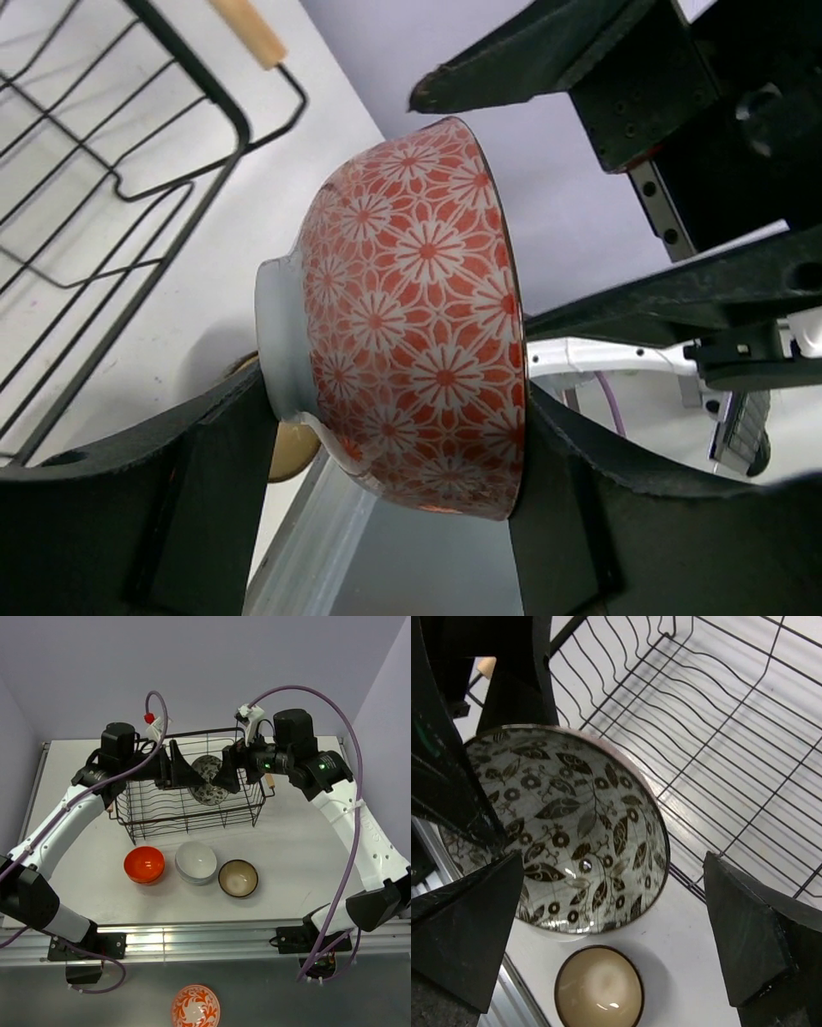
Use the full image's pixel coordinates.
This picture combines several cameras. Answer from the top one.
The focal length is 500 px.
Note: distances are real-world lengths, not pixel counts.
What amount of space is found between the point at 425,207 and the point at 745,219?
13.3 cm

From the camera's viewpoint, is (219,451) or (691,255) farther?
(691,255)

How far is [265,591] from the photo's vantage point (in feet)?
1.482

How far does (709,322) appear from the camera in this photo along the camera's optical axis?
0.516 feet

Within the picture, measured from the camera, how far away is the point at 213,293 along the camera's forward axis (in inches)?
18.07

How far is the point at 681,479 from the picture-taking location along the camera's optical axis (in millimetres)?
65

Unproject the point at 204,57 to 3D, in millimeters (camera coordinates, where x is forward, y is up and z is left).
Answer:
(490, 250, 201)

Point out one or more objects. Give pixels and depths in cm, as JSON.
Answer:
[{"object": "wooden handle", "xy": [250, 33], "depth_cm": 28.8}]

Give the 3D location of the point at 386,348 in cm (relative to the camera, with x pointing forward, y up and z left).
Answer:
(10.0, -0.7, 0.5)

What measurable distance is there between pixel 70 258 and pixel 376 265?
360 millimetres

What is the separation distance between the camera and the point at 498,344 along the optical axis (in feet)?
0.316

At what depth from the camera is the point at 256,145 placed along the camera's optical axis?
323 mm

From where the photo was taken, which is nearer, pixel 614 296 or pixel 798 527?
pixel 798 527

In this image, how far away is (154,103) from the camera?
0.440 m

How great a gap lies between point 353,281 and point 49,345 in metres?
0.345

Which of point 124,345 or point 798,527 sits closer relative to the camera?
point 798,527

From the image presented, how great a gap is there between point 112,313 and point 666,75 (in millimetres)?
394

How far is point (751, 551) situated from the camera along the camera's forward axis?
0.042m
